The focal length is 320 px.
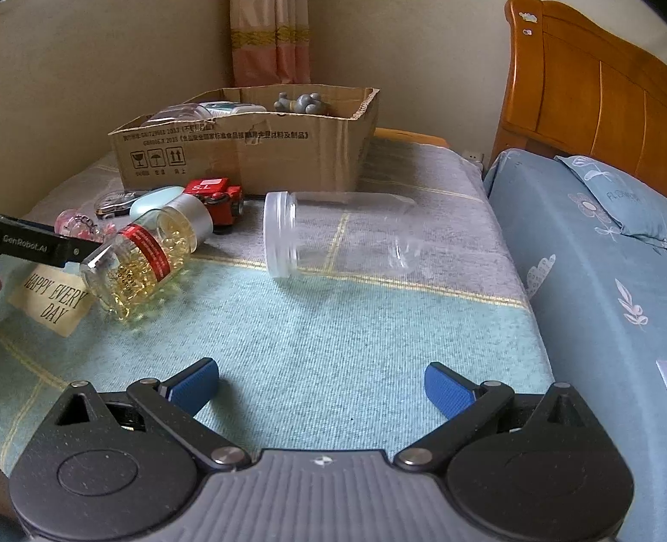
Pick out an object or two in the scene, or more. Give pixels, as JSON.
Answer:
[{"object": "clear jar", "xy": [342, 235]}, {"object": "wooden headboard", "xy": [591, 102]}, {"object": "blue pillow", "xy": [611, 188]}]

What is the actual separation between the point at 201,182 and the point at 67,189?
267 mm

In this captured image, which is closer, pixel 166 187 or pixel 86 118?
pixel 166 187

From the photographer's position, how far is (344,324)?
0.177 m

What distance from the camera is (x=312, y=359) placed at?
0.158m

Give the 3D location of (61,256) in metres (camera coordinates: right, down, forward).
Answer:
(-0.177, -0.013, 0.150)

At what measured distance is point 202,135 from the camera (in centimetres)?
24.2

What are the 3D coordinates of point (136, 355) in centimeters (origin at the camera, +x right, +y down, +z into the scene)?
(-11.1, 4.6, 15.1)

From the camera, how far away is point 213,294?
0.190m

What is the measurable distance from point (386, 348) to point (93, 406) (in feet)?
0.457

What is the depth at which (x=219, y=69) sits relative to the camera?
2.597 feet

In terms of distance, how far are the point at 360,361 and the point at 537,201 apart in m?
0.716

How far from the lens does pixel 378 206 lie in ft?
0.919

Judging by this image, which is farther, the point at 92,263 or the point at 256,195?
the point at 256,195

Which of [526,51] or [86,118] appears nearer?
[86,118]

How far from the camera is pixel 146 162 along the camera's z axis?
266mm

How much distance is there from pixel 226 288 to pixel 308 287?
0.052m

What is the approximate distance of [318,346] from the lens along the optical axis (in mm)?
165
